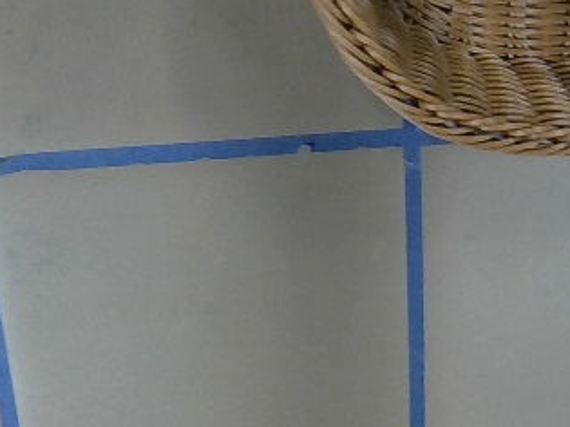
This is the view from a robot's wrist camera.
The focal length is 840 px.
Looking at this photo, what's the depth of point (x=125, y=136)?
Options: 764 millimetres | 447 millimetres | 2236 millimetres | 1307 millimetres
447 millimetres
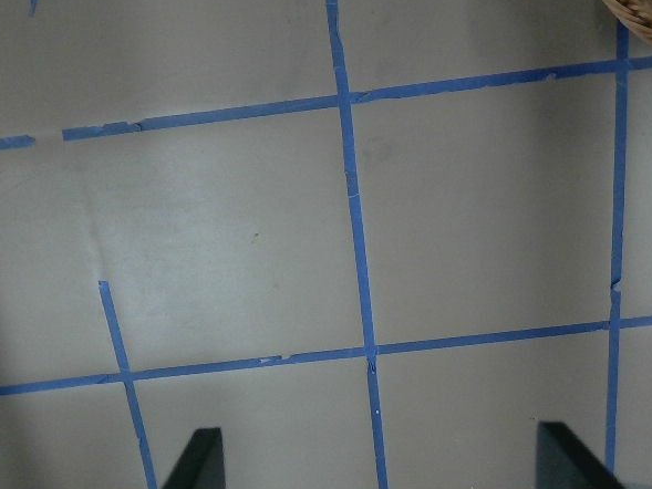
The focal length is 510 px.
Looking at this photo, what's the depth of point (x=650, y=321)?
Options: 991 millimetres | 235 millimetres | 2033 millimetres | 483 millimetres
483 millimetres
